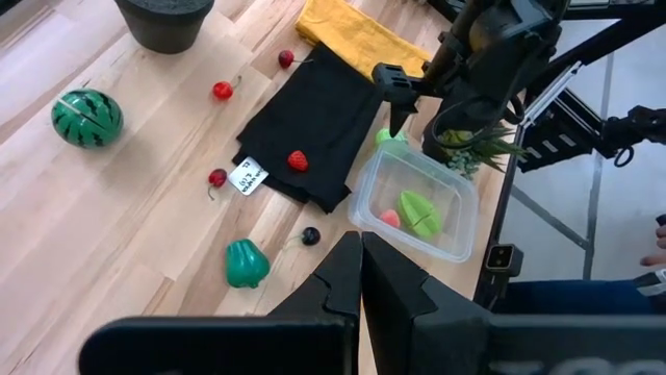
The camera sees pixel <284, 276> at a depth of 43 centimetres.
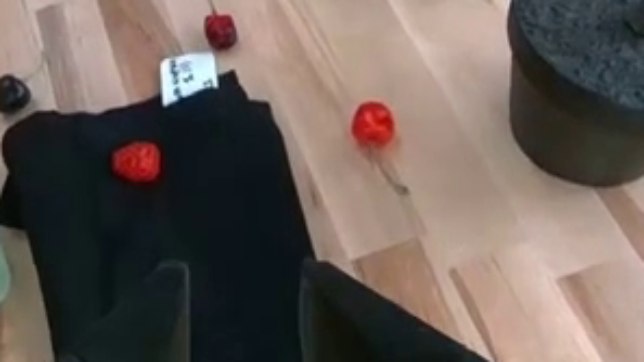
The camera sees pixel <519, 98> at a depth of 39 centimetres.
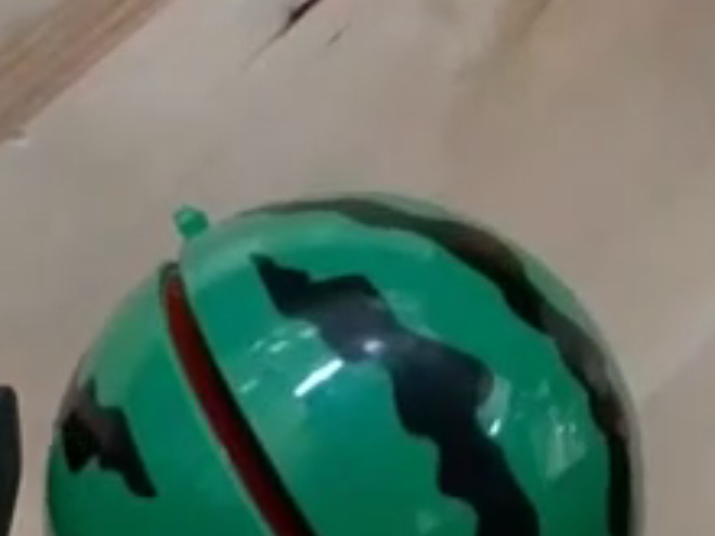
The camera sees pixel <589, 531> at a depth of 9 centimetres.
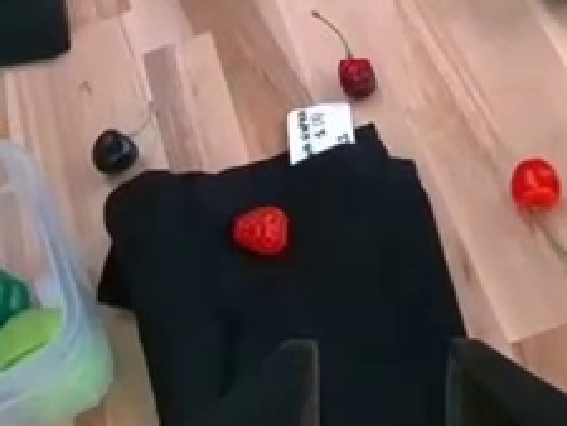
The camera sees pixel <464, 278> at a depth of 39 centimetres.
